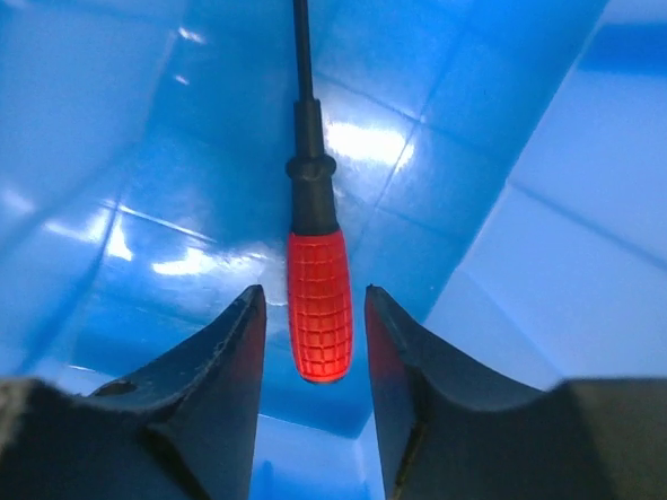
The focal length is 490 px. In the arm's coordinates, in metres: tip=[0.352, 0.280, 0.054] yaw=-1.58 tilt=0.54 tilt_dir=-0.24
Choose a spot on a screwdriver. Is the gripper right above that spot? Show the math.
Screwdriver: pixel (318, 279)
Going straight down, the gripper lands at: (312, 279)
Offset right in the image ~ 0.002 m
Offset up in the image ~ 0.000 m
Image right, in the arm's axes = (cos(yaw), sin(yaw)) = (cos(-1.58), sin(-1.58)) = (-0.009, -1.000)
Image up, in the arm's axes = (-sin(yaw), cos(yaw)) = (1.000, -0.009)
Move = offset right * image right + offset up * image up = 0.002 * (-0.009, -1.000) + 0.000 * (1.000, -0.009) = (0.000, -0.002) m
Goal = tip + move = (0.352, 0.280) + (0.000, -0.002) = (0.352, 0.278) m
Length of the move = sqrt(0.000**2 + (-0.002)**2) = 0.002 m
Lined up (within 0.02 m)? 0.002 < 0.02, so yes
